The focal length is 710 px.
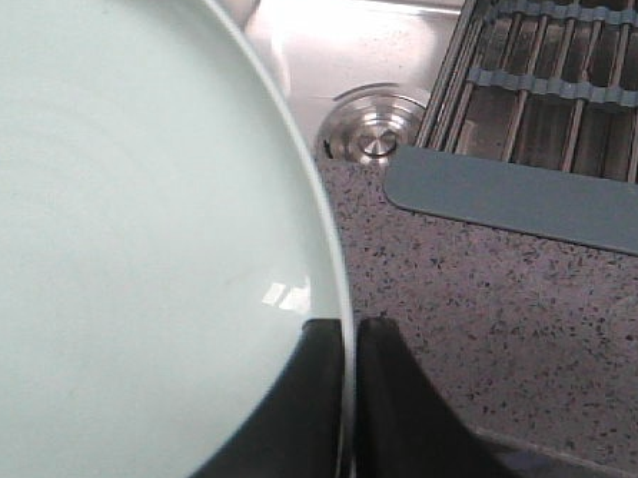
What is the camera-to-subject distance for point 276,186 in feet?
0.471

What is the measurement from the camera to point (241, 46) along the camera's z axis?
139 mm

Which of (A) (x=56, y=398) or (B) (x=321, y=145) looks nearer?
(A) (x=56, y=398)

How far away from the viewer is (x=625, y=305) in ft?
0.876

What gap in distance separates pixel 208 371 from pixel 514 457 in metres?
0.154

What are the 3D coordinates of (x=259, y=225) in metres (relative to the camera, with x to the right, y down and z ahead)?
(-0.012, -0.003, 0.144)

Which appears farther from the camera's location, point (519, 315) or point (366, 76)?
point (366, 76)

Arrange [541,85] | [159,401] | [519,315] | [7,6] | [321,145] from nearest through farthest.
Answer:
[159,401]
[7,6]
[519,315]
[541,85]
[321,145]

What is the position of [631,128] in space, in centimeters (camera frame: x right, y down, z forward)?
(18.3, -6.5, 40.3)

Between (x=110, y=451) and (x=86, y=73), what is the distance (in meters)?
0.080

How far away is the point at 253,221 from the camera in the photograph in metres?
0.144

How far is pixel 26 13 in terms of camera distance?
0.534 feet

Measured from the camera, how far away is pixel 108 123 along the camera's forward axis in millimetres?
154

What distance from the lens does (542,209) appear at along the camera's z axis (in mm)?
295

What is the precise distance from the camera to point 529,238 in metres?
0.289

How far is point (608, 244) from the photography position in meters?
0.280

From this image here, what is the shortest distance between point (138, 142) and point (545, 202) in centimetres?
19.9

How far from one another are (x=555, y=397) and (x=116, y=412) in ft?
0.549

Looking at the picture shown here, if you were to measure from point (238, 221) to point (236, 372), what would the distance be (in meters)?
0.030

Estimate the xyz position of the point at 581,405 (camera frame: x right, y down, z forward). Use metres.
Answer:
(0.093, 0.059, 0.251)

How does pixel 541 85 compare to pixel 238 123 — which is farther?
pixel 541 85

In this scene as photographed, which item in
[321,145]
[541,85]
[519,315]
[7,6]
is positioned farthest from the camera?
[321,145]

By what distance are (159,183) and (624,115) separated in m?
0.348
